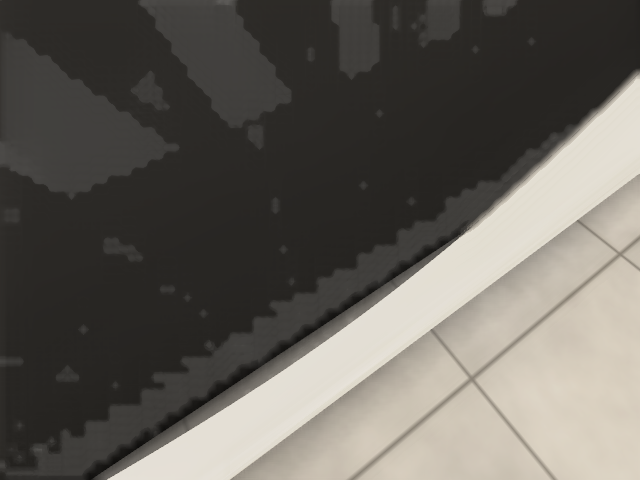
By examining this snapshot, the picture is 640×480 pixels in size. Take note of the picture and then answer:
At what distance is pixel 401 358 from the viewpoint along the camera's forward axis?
0.382 m

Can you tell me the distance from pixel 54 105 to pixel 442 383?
41.3 cm

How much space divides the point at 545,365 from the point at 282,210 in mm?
403

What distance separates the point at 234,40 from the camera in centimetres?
8.1

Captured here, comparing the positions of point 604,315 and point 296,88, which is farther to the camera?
point 604,315

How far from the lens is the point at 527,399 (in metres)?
0.359

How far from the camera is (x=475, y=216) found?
0.429m

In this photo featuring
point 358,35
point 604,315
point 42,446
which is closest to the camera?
point 358,35

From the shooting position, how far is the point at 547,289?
42.3 cm

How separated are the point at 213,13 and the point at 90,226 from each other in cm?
7.3

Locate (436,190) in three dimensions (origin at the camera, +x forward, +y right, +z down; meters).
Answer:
(0.257, 0.096, -0.041)

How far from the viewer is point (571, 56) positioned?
208mm

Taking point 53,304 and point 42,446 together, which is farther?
point 42,446

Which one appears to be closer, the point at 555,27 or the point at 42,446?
the point at 555,27

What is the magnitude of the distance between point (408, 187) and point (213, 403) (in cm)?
32.5

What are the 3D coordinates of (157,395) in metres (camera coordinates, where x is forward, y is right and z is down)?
(0.249, -0.130, 0.124)

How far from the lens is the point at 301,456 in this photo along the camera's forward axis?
335mm

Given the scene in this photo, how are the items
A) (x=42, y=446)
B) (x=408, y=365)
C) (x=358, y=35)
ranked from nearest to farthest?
1. (x=358, y=35)
2. (x=42, y=446)
3. (x=408, y=365)

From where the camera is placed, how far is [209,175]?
11.0cm

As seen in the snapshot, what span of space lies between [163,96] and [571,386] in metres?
0.486

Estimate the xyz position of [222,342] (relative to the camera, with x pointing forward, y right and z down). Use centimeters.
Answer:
(24.2, -7.6, 8.0)

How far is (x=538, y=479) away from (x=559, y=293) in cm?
22.3

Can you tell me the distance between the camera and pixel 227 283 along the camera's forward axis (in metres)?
0.176
